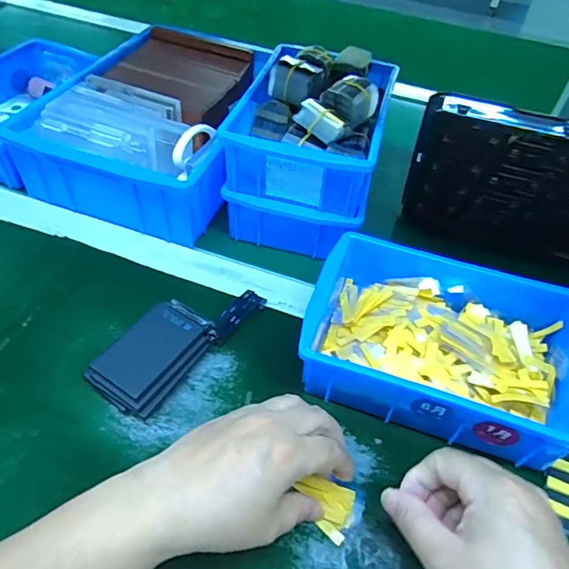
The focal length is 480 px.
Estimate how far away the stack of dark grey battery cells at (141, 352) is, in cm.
37.5
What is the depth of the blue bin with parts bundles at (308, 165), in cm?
46.8
